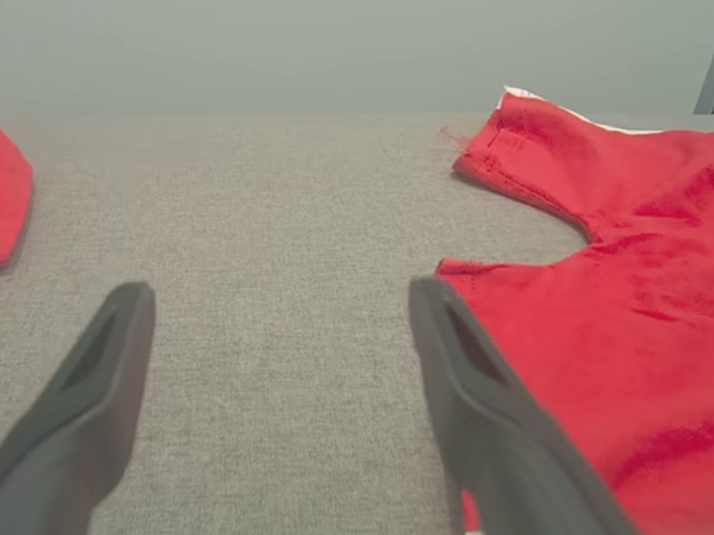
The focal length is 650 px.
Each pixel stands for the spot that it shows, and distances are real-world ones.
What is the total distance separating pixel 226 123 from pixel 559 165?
0.229 meters

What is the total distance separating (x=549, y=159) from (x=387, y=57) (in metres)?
0.402

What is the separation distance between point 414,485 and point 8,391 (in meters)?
0.156

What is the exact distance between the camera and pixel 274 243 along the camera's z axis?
0.329m

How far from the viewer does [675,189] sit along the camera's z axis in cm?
36.4

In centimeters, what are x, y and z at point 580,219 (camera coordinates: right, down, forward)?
(11.6, -2.6, 35.4)

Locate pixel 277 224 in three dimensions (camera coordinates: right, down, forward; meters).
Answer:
(-0.043, -0.022, 0.344)

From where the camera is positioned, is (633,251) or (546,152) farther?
(546,152)

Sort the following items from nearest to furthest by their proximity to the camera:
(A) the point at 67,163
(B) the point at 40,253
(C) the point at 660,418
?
(C) the point at 660,418, (B) the point at 40,253, (A) the point at 67,163

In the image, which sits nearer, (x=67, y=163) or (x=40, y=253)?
(x=40, y=253)

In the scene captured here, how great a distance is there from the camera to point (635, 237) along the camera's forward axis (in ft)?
1.083

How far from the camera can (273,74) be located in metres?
0.757

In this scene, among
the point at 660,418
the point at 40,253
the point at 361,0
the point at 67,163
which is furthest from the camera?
the point at 361,0

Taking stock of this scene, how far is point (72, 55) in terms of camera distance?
0.711 meters

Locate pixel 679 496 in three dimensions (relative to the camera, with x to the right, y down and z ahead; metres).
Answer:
(0.108, 0.077, 0.236)

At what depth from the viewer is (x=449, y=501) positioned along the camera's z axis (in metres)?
0.231

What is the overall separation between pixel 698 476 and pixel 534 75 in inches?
25.51

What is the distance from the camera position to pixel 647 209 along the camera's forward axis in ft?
1.159

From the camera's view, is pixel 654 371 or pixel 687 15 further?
pixel 687 15

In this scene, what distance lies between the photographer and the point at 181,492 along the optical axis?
222 mm

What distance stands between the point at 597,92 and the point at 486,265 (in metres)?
0.626

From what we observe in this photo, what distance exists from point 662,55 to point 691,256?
1.955 ft

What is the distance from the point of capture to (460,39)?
764 mm
